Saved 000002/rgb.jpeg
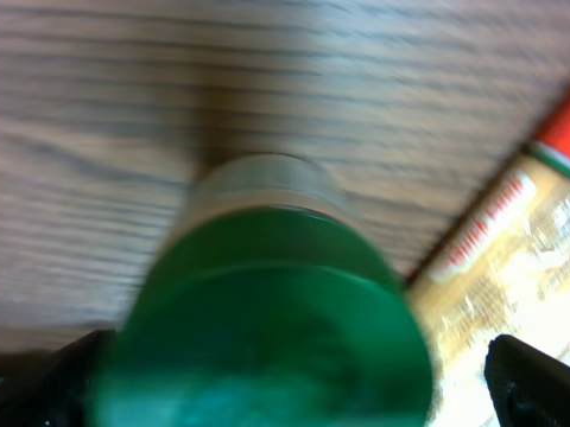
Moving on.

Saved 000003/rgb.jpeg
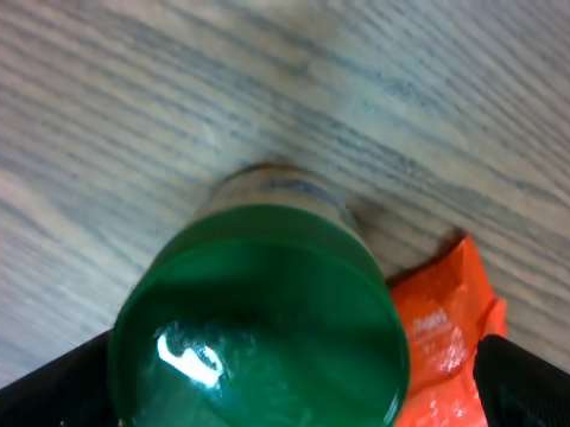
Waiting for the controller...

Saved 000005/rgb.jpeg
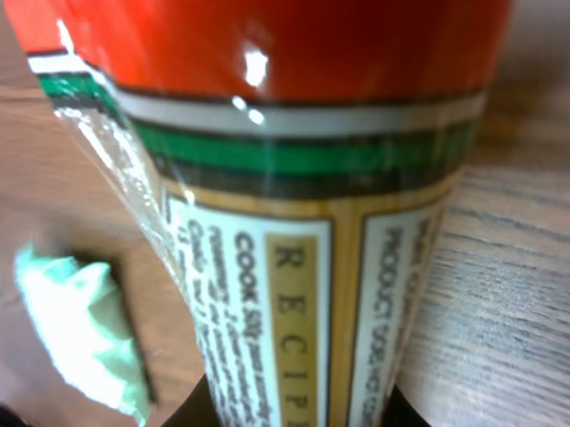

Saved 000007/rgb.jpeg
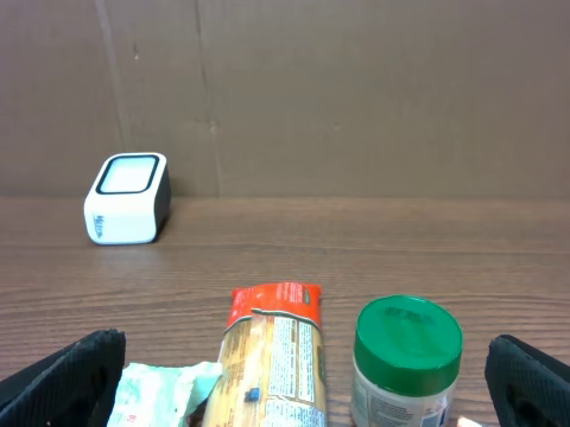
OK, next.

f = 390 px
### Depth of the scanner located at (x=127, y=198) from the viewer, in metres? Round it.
around 0.50 meters

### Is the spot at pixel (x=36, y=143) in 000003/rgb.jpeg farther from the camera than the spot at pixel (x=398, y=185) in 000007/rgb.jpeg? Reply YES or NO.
NO

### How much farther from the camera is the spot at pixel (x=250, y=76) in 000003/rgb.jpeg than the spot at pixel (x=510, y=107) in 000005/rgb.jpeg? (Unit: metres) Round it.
0.04 meters

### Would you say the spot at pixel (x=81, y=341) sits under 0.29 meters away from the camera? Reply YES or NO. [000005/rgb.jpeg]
YES

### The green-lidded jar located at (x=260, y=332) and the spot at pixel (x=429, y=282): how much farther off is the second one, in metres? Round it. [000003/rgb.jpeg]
around 0.08 meters

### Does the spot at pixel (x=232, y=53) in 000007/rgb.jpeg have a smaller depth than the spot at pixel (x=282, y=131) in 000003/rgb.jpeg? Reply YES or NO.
NO

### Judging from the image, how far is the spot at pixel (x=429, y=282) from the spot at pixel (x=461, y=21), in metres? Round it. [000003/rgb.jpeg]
around 0.10 meters

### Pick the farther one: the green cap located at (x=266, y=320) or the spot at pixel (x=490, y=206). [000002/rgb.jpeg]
the spot at pixel (x=490, y=206)

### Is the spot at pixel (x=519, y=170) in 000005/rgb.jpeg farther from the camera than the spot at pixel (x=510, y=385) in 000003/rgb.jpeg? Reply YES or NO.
YES

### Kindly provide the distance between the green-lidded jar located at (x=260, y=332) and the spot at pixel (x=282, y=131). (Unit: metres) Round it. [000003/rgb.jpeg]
around 0.09 meters

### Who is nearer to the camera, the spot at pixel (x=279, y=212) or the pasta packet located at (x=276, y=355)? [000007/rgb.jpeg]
the pasta packet located at (x=276, y=355)

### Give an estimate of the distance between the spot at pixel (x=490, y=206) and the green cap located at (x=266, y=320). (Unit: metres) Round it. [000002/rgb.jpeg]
around 0.11 meters

